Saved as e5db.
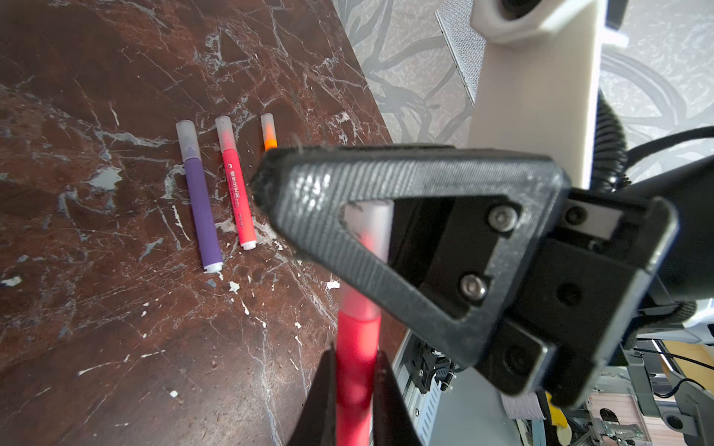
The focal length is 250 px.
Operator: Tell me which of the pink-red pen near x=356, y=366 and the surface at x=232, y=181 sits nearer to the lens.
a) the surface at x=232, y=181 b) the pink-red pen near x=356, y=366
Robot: b
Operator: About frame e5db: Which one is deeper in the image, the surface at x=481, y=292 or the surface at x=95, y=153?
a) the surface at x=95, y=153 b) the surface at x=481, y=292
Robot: a
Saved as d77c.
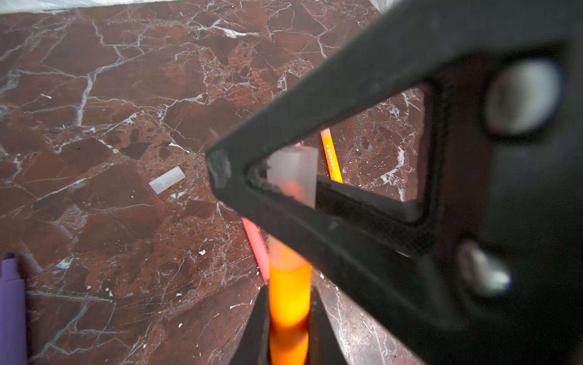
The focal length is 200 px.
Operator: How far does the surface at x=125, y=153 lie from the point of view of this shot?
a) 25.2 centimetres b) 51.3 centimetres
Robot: a
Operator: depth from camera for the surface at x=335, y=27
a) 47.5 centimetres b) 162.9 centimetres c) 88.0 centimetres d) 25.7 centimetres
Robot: a
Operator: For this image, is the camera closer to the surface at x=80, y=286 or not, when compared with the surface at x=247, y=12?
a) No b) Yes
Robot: b
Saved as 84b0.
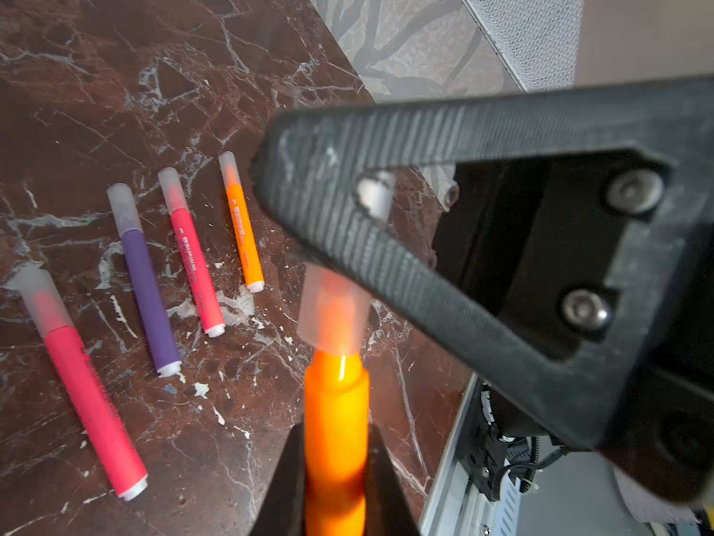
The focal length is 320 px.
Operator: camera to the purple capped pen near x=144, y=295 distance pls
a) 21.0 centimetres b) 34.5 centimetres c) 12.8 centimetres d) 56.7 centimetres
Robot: a
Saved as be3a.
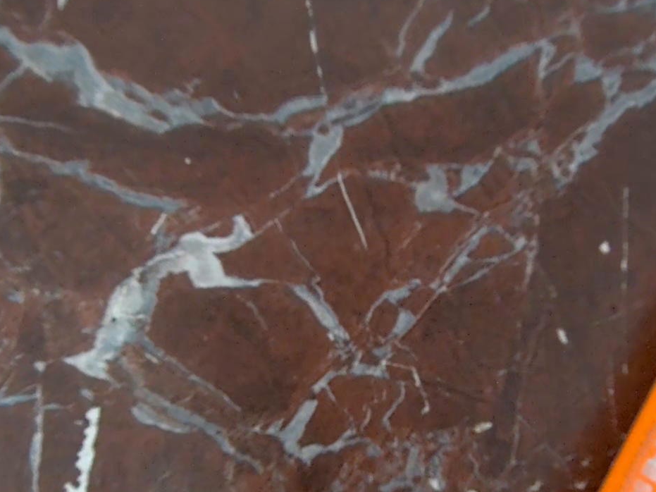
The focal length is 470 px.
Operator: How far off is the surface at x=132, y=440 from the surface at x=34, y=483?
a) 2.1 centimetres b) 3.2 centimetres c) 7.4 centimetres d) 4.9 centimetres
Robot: a
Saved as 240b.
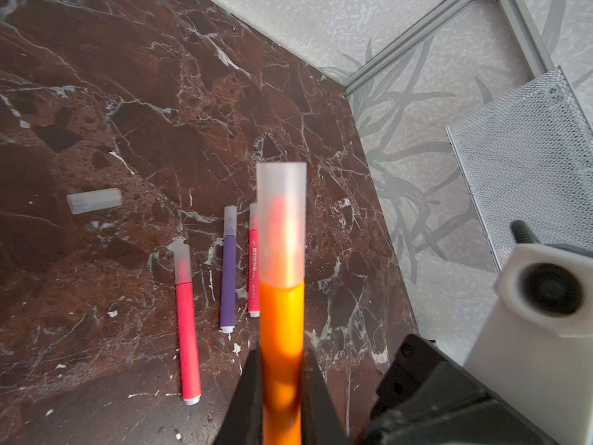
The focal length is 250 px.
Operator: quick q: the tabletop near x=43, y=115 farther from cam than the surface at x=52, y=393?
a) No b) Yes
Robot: b
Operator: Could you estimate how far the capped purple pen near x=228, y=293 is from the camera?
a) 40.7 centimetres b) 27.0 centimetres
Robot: b
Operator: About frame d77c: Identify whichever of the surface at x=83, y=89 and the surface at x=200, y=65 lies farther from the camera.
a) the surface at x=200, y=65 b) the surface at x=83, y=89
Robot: a
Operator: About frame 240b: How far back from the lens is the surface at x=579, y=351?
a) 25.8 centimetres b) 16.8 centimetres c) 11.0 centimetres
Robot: c
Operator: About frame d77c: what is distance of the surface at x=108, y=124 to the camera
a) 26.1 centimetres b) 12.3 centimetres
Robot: a
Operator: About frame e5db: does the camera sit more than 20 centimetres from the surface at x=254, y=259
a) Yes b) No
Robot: a
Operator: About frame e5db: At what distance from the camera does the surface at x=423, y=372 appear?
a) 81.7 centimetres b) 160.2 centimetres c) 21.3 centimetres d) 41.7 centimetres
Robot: d
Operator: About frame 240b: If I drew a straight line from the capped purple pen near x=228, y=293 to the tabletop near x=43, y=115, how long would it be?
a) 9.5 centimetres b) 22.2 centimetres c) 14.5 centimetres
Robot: b
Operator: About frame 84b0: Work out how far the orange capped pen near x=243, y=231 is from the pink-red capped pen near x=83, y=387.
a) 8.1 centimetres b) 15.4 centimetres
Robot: b
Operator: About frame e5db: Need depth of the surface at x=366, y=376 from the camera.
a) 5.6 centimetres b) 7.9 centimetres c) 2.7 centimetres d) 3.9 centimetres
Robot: b
